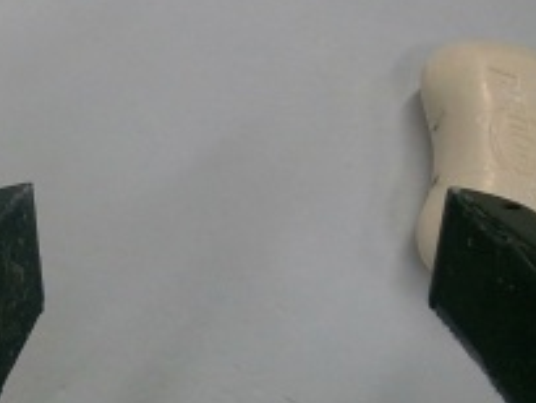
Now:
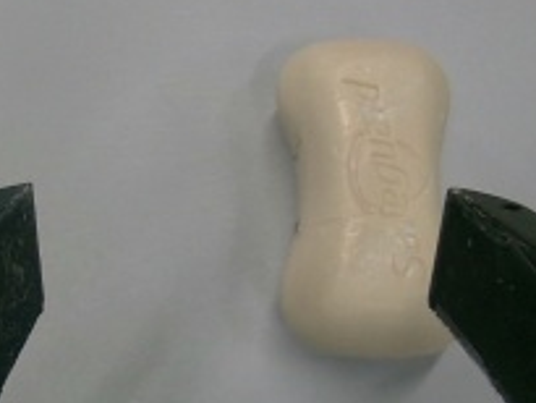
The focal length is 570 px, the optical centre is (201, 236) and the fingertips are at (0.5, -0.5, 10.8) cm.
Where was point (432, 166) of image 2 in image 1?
out of view
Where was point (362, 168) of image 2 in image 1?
[501, 135]
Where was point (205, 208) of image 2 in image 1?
[349, 163]
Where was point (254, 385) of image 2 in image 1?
[383, 313]
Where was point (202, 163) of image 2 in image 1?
[349, 127]
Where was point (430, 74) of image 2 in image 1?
out of view
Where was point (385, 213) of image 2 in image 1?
[519, 171]
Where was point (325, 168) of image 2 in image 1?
[468, 133]
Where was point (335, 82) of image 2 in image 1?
[480, 67]
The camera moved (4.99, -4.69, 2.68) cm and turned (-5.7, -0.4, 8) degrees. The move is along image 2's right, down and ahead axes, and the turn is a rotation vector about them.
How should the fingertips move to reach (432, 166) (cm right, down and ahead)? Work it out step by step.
Same point in image 1: out of view, so can't triangulate
Estimated depth ≈ 15.9 cm
Right of the camera = (x - centre x) · depth / focal length = (432 - 201) · 15.9 / 570 = 6.4 cm
Down from the camera = (y - centre y) · depth / focal length = (166 - 236) · 15.9 / 570 = -2.0 cm
Offset = (right, down, depth) - fingertips = (6.4, -2.0, 15.9) - (0.5, -0.5, 10.8) = (5.9, -1.5, 5.1) cm
Would the fingertips close on that exact spot? no
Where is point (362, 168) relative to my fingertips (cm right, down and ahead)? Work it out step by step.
Same point in image 1: (501, 135)
Lens distortion: small
Corrected for the turn = (501, 135) rotated by (5.7, 0.4, -8) degrees = (493, 32)
Disparity in y = 32 - 168 = -136 px
Pixels from centre = 32 - 236 = -204 px
Depth = (focal length · move down - pixels from centre · move ahead) / disparity = (570 · (-4.69) - (-204) · 2.68) / (-136) = (-2673.3 - (-546.72)) / (-136) = -2126.58 / (-136) = 15.6 cm
Right of the camera = (x - centre x) · depth / focal length = (362 - 201) · 15.6 / 570 = 4.4 cm
Down from the camera = (y - centre y) · depth / focal length = (168 - 236) · 15.6 / 570 = -1.9 cm
Offset = (right, down, depth) - fingertips = (4.4, -1.9, 15.6) - (0.5, -0.5, 10.8) = (3.9, -1.4, 4.8) cm
Would the fingertips close on that exact spot? no
